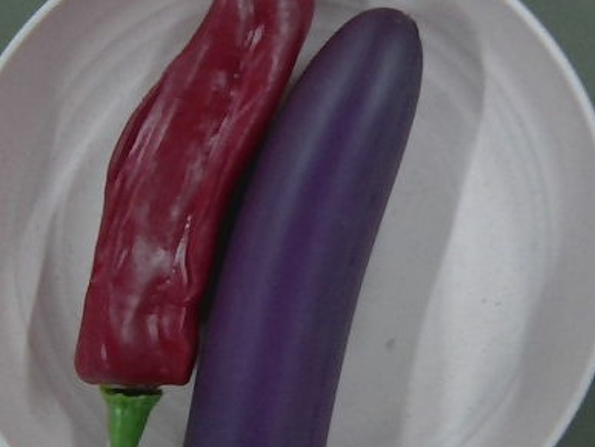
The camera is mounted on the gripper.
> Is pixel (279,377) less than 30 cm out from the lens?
Yes
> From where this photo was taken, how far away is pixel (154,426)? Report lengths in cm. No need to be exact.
About 22 cm.
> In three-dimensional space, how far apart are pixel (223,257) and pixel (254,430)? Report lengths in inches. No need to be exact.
They're about 2 in apart.
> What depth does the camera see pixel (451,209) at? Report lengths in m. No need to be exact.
Approximately 0.23 m.
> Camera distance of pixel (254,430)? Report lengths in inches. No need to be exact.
It's about 7 in away.
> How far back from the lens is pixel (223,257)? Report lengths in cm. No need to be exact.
Maybe 20 cm.
